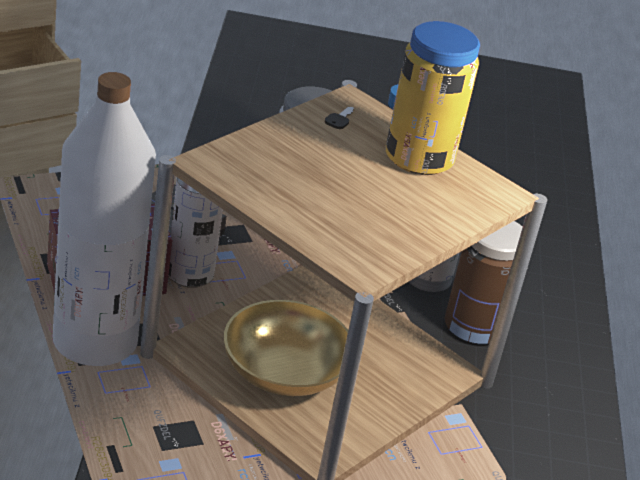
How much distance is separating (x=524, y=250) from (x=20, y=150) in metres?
1.728

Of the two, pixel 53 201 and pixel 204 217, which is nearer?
pixel 204 217

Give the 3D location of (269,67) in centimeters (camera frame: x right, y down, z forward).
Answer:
(-7.0, -24.0, 200.9)

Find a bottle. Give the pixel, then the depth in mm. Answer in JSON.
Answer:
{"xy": [103, 229], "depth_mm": 1365}

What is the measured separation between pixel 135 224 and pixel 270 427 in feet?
0.786

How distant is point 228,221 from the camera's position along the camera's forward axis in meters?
1.701

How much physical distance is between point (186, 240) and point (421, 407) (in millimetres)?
310

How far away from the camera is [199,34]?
3840 millimetres

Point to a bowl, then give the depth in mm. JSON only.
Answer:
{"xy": [286, 346], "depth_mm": 1511}

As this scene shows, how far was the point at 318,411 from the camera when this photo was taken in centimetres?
144.5

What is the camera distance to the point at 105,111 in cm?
132.1

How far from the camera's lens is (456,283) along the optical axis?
1.564 meters

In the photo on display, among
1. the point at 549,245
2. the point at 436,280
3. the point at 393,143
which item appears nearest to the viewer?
the point at 393,143

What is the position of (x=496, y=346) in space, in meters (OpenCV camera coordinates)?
(0.183, 0.110, 1.495)

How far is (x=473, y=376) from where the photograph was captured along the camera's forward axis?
1.524 meters

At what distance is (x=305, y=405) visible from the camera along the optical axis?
4.754 ft

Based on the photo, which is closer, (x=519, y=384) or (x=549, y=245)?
(x=519, y=384)

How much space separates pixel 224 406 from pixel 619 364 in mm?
1710

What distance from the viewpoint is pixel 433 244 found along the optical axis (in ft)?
4.284
